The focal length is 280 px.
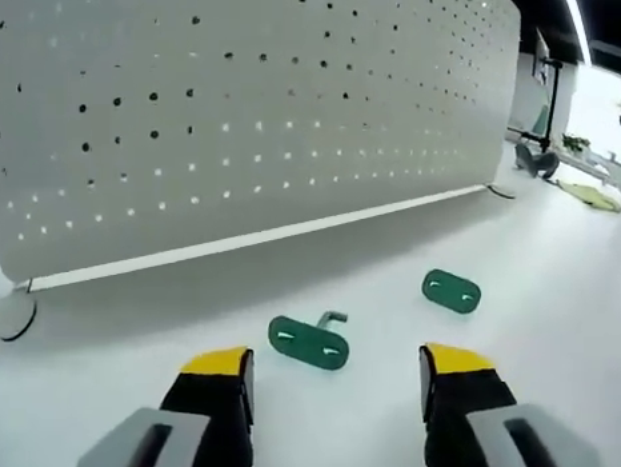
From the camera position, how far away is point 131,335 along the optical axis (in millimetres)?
141

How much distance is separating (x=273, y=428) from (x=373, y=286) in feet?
0.421

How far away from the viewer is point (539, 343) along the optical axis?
143 mm

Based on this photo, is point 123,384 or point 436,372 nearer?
point 436,372

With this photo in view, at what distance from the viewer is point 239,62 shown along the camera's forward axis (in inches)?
6.50

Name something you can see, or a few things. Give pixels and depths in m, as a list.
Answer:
- white pegboard (233,76): 0.169 m

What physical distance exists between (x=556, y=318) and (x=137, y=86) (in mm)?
359

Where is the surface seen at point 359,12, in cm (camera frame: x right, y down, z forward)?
(3.8, -18.7, 18.3)

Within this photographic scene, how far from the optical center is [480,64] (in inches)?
11.53

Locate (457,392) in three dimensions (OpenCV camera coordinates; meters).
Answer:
(0.044, 0.051, 0.069)

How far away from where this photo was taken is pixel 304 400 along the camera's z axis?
123mm

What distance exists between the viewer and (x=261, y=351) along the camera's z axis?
0.486 ft

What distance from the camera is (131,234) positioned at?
182 mm

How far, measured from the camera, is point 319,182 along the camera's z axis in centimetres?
25.2

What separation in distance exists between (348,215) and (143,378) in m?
0.249

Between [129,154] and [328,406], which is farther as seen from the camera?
[129,154]

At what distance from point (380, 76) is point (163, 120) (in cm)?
19.2

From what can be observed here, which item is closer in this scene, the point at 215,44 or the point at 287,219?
the point at 215,44
